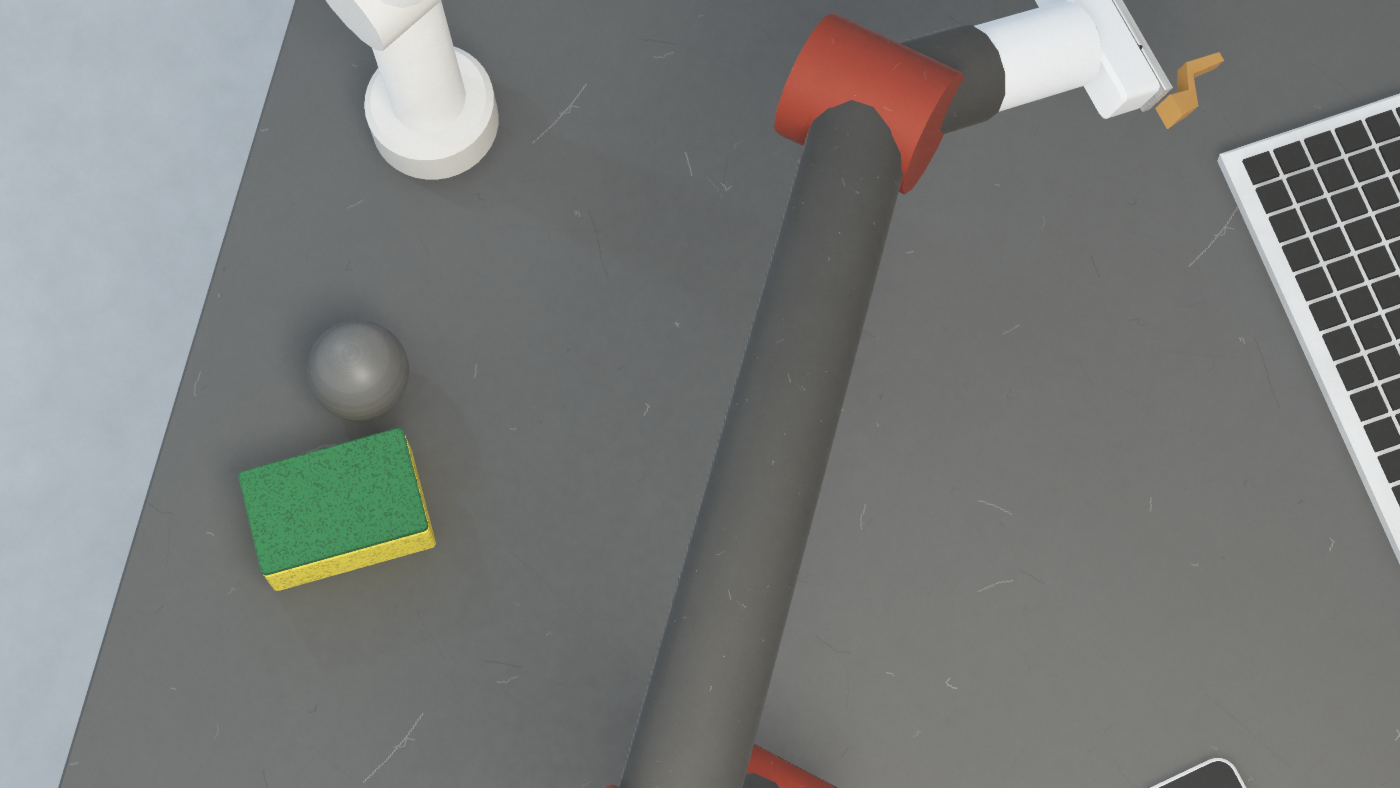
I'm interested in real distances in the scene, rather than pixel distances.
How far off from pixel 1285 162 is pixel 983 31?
249mm

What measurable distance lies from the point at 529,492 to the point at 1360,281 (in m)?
0.482

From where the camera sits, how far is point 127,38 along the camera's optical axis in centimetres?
263.1

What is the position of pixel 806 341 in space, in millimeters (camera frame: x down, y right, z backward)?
(-24, 50, -1271)

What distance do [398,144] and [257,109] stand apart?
42.19 inches

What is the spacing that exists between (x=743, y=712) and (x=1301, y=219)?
55.0 cm

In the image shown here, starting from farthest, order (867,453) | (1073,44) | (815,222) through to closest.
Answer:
(867,453) → (1073,44) → (815,222)

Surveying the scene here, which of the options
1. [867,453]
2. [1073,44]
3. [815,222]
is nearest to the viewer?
[815,222]

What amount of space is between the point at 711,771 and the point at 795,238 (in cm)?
28.3

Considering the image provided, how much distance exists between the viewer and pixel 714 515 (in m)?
1.224

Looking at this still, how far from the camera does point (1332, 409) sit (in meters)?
1.521

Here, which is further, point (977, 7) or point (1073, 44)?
point (977, 7)

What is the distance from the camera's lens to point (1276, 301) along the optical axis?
1.551 m

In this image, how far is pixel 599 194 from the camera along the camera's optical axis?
1.589m

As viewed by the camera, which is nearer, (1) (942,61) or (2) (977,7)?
(1) (942,61)

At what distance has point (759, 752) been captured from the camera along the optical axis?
4.477 ft

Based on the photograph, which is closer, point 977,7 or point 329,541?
point 329,541

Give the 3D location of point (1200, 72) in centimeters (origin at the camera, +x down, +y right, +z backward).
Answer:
(-17.5, 27.2, -148.5)

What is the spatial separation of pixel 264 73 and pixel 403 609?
3.969 feet

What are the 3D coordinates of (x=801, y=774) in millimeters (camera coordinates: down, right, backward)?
(190, 51, -1360)

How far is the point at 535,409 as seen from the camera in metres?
1.546

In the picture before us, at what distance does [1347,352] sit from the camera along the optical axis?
4.991ft

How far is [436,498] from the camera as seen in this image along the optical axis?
1.530m
